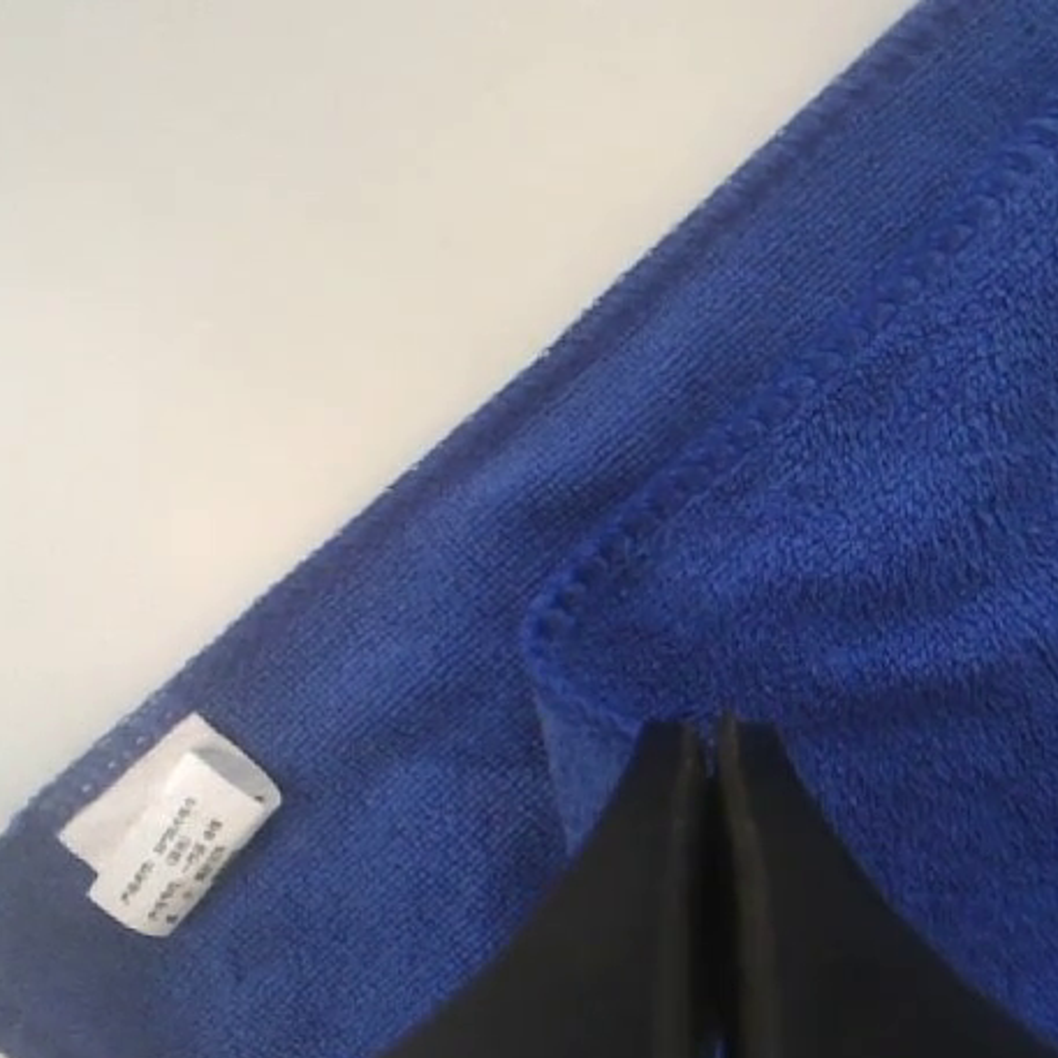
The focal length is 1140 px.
[INFO] true length of the small white tag: 30 millimeters
[INFO] required jaw opening for the small white tag: 20 millimeters
[INFO] distance camera to the blue towel: 152 millimeters
